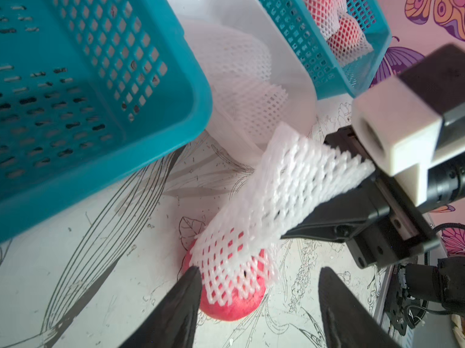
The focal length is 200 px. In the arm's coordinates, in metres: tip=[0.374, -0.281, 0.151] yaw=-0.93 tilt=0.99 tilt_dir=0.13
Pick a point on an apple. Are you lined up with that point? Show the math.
Apple: at (232, 305)
Going straight down, the gripper lands at: (216, 268)
Error right in the picture ~ 0.025 m
Error up in the picture ~ -0.028 m
Picture right, in the arm's axes = (cos(yaw), sin(yaw)) = (cos(-0.93), sin(-0.93)) = (0.598, -0.802)
Picture up, in the arm's axes = (-sin(yaw), cos(yaw)) = (0.802, 0.598)
Move = error right * picture right + error up * picture up = 0.025 * (0.598, -0.802) + (-0.028) * (0.802, 0.598) = (-0.008, -0.037) m
New position = tip + move = (0.374, -0.281) + (-0.008, -0.037) = (0.366, -0.318) m
Distance to move = sqrt((-0.008)**2 + (-0.037)**2) = 0.038 m
Lined up (within 0.02 m)? 0.038 >= 0.02, so no
